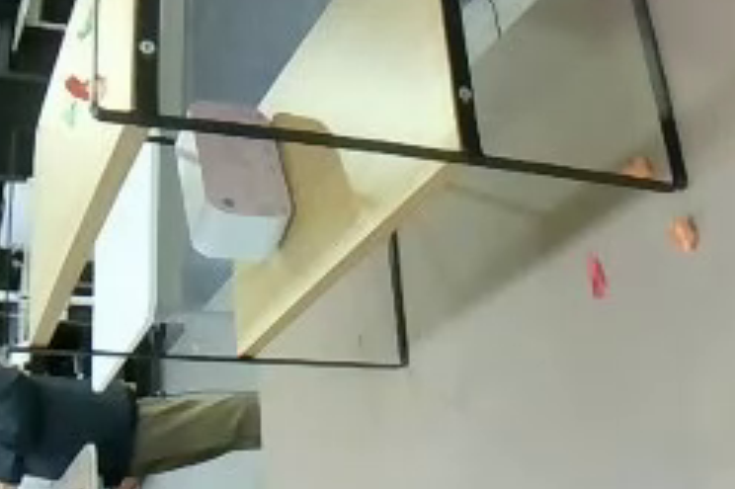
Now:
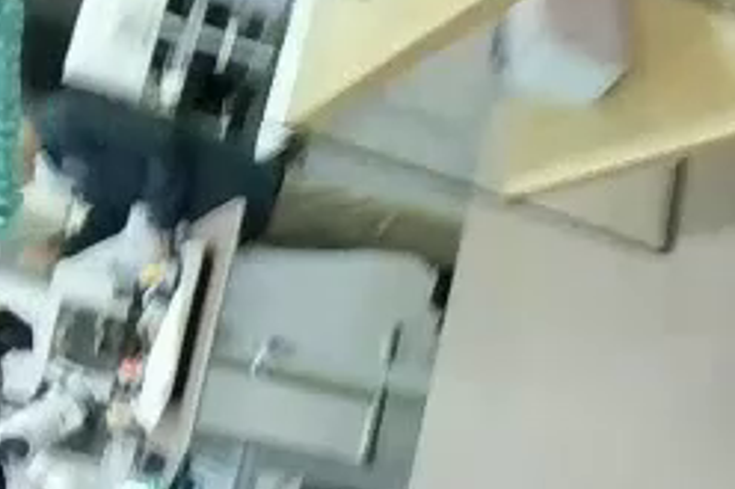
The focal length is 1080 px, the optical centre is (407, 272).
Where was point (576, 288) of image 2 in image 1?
[357, 420]
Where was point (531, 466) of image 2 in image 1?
out of view
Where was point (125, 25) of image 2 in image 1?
out of view
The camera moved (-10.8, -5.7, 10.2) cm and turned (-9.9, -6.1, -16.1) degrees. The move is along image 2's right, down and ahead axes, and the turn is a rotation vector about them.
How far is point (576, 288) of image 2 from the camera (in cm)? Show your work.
Same point in image 1: (357, 420)
Lens distortion: small
Without the rotation = (357, 420) rotated by (9.9, 6.1, 16.1) degrees = (458, 231)
Disparity in x = 458 − 576 = -118 px
Pixels from centre = 458 − 407 = 51 px
Depth = (focal length × move right − pixels from centre × move ahead) ÷ disparity = (1080 × (-10.8) − 51 × 10.2) ÷ (-118) = (-11664 − 520.2) ÷ (-118) = -12184.2 ÷ (-118) = 103.3 cm
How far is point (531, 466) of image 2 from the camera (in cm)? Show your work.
Same point in image 1: out of view, so can't triangulate
Depth ≈ 100.4 cm
